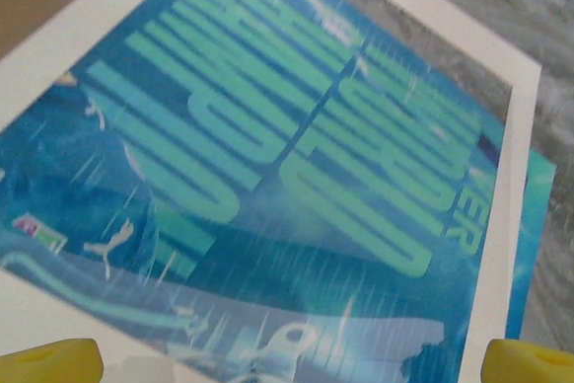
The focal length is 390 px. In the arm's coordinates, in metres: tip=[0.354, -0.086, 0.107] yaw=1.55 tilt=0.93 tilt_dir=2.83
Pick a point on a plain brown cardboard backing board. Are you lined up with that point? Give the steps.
Plain brown cardboard backing board: at (6, 8)
Spot straight below the gripper: (221, 375)
Error right in the image ~ -0.124 m
Error up in the image ~ 0.171 m
Image right, in the arm's axes = (cos(yaw), sin(yaw)) = (cos(1.55), sin(1.55)) = (0.021, 1.000)
Image up, in the arm's axes = (-sin(yaw), cos(yaw)) = (-1.000, 0.021)
Move = error right * image right + error up * image up = -0.124 * (0.021, 1.000) + 0.171 * (-1.000, 0.021) = (-0.174, -0.120) m
Goal = tip + move = (0.354, -0.086) + (-0.174, -0.120) = (0.180, -0.206) m
Distance to move = sqrt((-0.174)**2 + (-0.120)**2) = 0.211 m
Lined up (within 0.02 m)? 0.211 >= 0.02, so no
